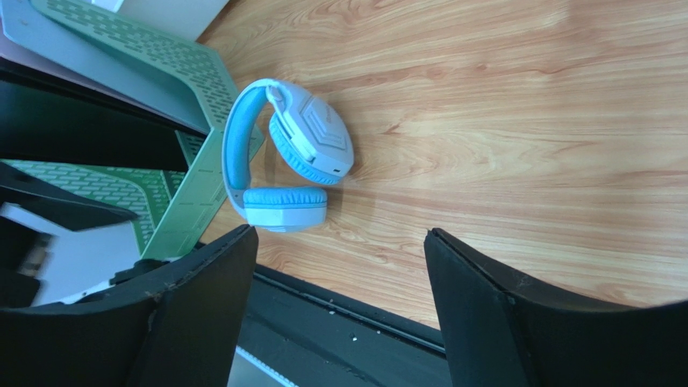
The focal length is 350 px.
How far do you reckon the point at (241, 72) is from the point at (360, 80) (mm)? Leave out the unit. 279
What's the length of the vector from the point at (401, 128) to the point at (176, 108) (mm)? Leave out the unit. 330
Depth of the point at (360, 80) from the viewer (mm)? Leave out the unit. 430
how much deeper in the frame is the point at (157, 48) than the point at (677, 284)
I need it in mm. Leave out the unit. 315
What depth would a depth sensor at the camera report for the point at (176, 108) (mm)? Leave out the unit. 500
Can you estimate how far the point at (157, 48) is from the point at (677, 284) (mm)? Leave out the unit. 679
